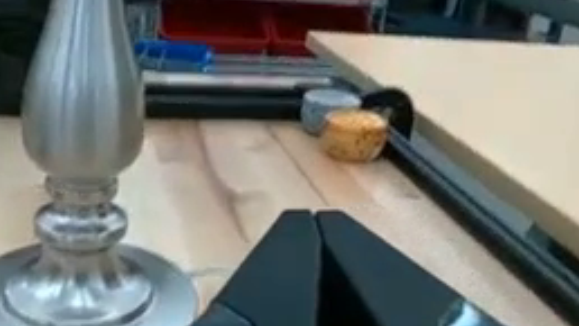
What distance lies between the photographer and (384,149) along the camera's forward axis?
2.446 feet

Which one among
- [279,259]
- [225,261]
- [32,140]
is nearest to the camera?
[279,259]

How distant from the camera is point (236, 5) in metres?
3.686

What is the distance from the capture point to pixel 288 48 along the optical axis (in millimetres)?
3749

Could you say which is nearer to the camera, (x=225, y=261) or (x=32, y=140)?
(x=32, y=140)

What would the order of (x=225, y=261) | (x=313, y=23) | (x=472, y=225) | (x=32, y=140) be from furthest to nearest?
(x=313, y=23) → (x=472, y=225) → (x=225, y=261) → (x=32, y=140)

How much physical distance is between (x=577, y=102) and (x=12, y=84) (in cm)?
70.3

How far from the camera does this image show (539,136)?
31.79 inches

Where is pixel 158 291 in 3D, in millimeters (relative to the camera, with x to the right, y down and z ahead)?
(-74, 71, 407)

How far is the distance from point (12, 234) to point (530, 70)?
0.855m

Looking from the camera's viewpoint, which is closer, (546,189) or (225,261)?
(225,261)

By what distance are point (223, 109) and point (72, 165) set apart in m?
0.472

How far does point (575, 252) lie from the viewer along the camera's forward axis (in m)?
0.594

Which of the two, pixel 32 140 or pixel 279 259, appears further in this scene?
pixel 32 140

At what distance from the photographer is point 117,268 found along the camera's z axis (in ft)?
1.289

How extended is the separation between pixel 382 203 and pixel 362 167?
8.3 centimetres

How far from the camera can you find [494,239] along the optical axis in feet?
1.877

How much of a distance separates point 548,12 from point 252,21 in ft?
4.915

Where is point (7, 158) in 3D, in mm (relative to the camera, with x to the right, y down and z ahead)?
(-252, -4, 637)

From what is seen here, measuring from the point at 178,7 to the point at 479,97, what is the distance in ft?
9.436

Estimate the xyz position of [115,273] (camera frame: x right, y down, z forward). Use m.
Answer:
(-0.094, 0.059, 0.390)

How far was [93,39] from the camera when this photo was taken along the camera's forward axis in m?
0.325

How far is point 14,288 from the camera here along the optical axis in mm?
376
